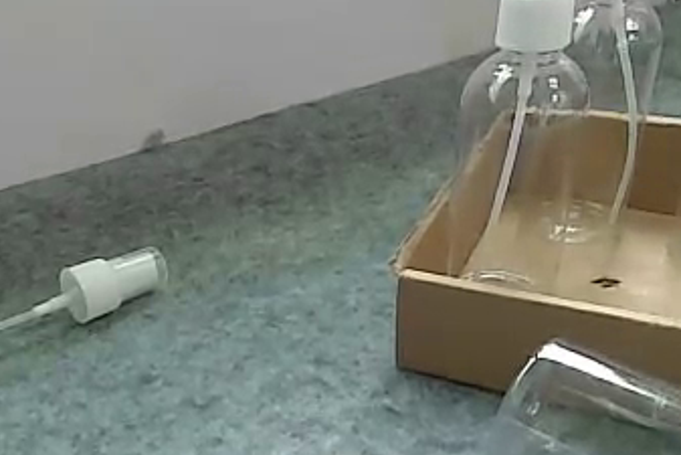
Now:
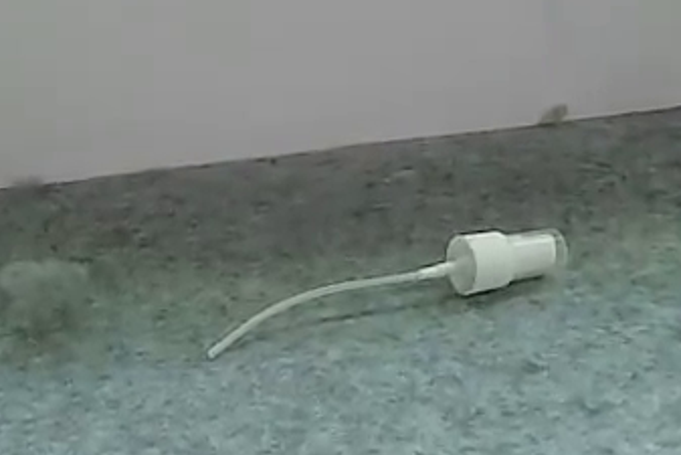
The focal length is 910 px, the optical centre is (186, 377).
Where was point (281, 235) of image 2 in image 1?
out of view
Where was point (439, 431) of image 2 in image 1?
out of view
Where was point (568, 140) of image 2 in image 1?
[167, 161]
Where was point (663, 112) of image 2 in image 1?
[245, 123]
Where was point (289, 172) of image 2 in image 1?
out of view
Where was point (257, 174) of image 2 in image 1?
out of view
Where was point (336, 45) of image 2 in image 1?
out of view
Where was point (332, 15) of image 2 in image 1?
out of view
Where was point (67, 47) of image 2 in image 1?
out of view
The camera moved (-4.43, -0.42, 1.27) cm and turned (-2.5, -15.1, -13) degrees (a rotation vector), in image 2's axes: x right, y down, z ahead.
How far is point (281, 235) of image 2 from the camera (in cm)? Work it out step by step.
Match in image 1: out of view, so can't triangulate
Estimated depth ≈ 40.3 cm
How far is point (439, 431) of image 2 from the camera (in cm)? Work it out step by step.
Match in image 1: out of view, so can't triangulate
Estimated depth ≈ 29.8 cm
